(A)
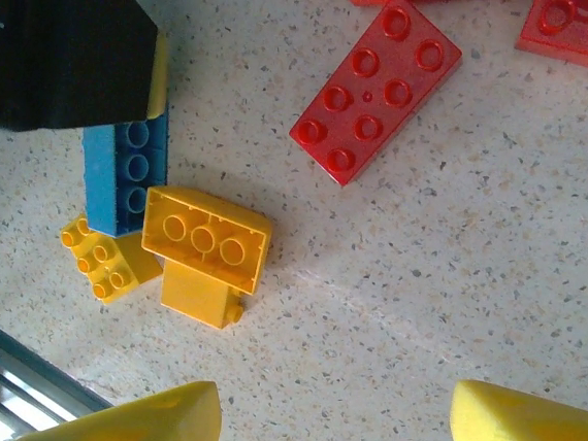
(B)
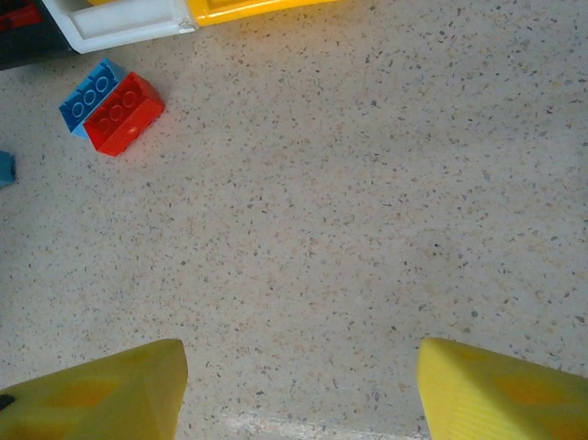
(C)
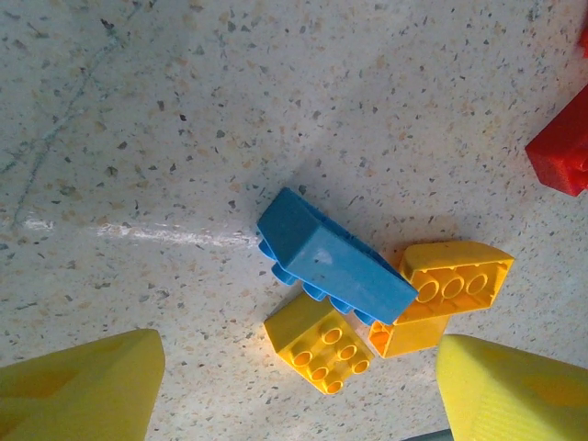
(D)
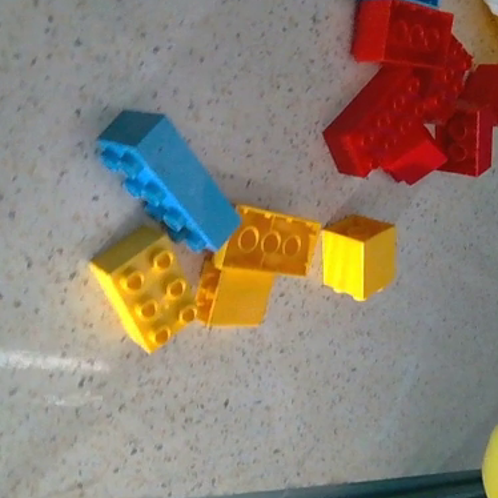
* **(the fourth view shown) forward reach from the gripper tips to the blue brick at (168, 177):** 0.13m.
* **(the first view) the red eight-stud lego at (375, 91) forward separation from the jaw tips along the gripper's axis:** 0.09m.
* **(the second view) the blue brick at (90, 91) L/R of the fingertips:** Left.
